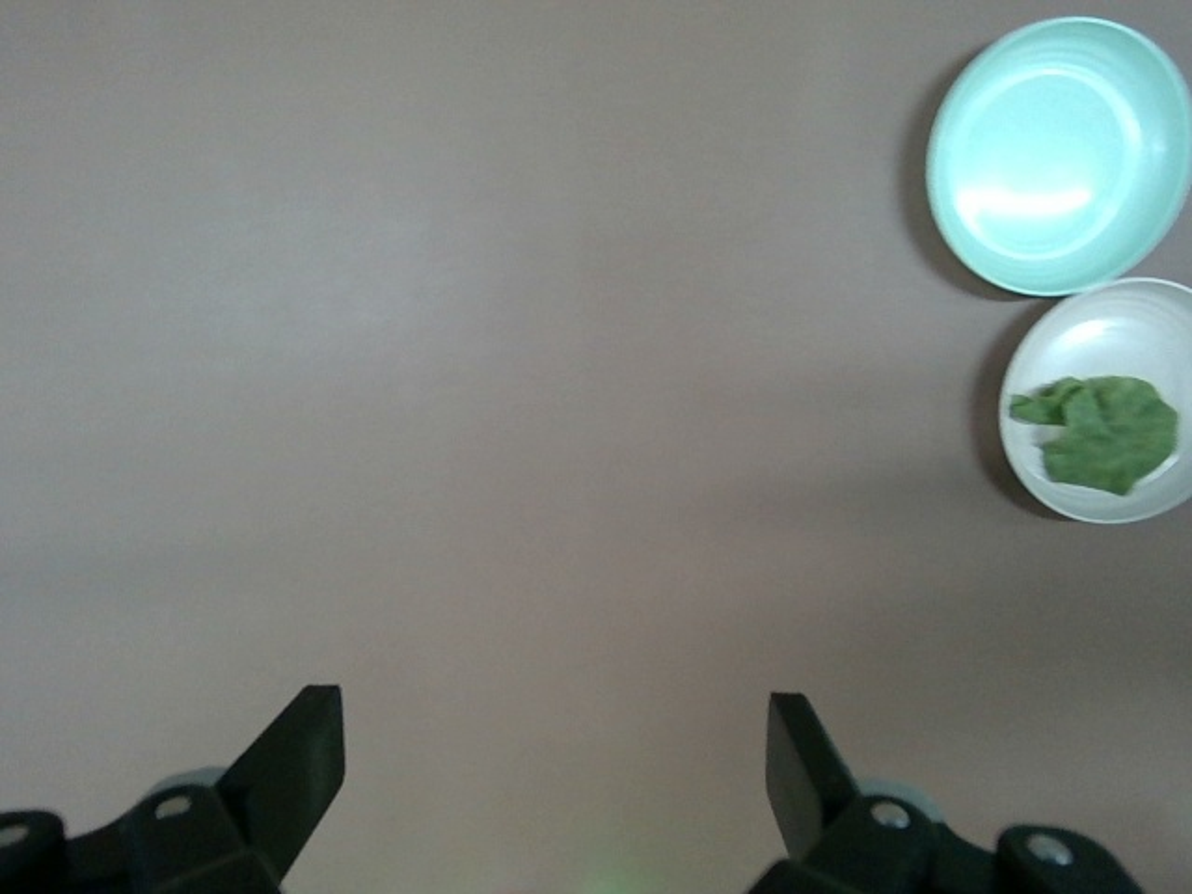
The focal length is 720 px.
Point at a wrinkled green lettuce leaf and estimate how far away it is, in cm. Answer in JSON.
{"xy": [1114, 438], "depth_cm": 58.5}
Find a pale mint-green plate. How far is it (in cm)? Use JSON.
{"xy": [1062, 135], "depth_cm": 55.6}
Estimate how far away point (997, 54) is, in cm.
53.3
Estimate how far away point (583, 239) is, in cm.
57.0
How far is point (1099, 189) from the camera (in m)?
0.564
